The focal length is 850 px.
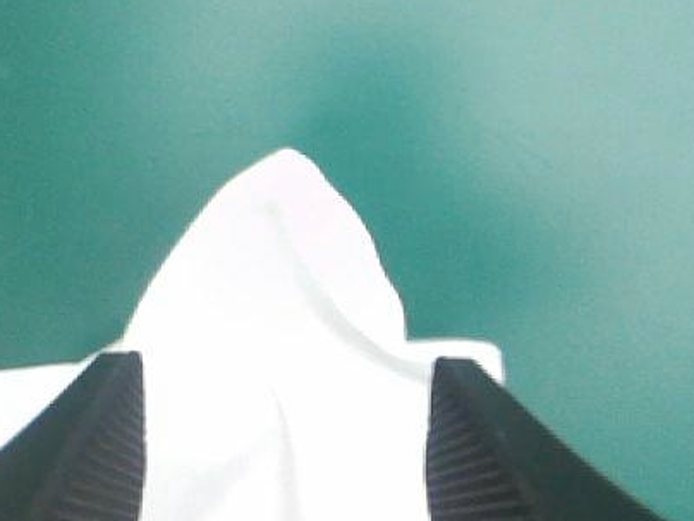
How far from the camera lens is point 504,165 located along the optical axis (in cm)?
17.4

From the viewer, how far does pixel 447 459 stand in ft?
0.367

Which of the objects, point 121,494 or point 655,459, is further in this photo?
point 655,459

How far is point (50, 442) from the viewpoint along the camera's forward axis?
91 millimetres

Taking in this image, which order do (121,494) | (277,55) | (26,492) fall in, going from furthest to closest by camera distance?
(277,55) → (121,494) → (26,492)

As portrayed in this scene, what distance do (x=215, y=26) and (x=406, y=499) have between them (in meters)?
0.107

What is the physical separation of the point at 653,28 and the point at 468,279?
61 mm

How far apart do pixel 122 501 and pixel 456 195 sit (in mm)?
95

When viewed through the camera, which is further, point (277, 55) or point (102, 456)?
point (277, 55)

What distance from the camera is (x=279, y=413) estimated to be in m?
0.182

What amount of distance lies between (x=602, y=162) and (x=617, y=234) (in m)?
0.015

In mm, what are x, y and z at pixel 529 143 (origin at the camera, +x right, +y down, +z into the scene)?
(37, -24, 173)

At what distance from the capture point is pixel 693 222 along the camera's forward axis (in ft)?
0.579

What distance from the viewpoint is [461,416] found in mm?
105

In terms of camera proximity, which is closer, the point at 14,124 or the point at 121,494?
the point at 121,494

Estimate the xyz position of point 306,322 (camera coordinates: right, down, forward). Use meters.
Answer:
(-0.009, 0.013, 0.179)

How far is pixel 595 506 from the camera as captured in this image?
86 mm

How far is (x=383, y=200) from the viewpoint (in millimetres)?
176

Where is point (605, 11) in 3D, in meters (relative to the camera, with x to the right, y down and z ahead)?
(0.050, -0.048, 0.166)

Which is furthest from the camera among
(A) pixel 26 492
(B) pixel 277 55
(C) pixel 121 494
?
(B) pixel 277 55

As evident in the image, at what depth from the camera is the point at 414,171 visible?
0.574 ft

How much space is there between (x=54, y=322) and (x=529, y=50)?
4.55 inches

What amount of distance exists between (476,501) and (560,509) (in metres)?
0.017
